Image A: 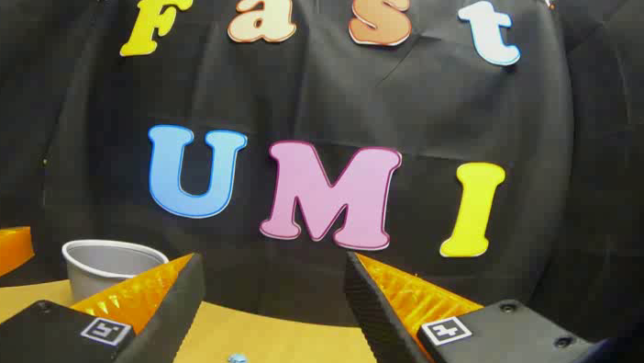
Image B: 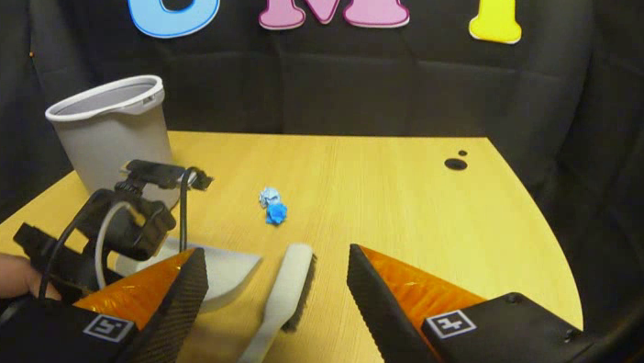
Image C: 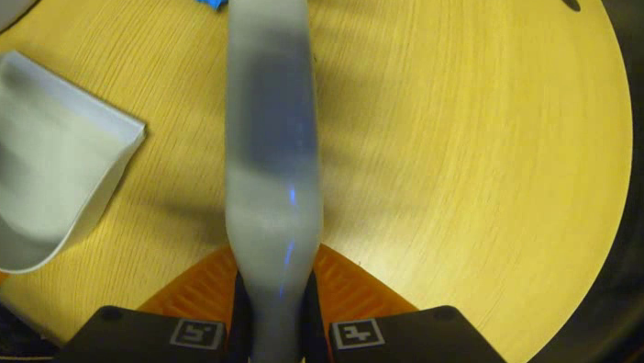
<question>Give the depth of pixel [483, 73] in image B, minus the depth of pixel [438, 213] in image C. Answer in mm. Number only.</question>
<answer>397</answer>
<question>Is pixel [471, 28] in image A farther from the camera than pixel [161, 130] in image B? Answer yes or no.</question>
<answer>Yes.</answer>
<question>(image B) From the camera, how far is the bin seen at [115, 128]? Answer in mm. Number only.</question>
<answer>302</answer>
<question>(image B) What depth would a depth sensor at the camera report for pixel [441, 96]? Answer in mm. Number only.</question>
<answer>645</answer>
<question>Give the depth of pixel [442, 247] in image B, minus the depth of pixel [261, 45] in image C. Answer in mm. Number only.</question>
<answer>335</answer>
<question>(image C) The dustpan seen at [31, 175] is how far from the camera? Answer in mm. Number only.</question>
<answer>144</answer>
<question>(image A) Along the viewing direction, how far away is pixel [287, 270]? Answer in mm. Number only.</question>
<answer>755</answer>
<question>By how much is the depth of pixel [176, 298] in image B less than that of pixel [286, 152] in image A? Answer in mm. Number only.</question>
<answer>654</answer>
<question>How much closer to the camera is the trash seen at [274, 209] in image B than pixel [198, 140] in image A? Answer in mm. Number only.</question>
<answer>293</answer>
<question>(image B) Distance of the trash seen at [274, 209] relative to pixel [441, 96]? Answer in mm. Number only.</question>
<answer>489</answer>
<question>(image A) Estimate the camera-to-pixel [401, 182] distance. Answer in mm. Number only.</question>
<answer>735</answer>
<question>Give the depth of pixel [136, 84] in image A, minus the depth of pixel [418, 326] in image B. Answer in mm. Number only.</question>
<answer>721</answer>
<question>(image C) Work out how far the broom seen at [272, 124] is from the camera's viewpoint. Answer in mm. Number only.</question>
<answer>99</answer>
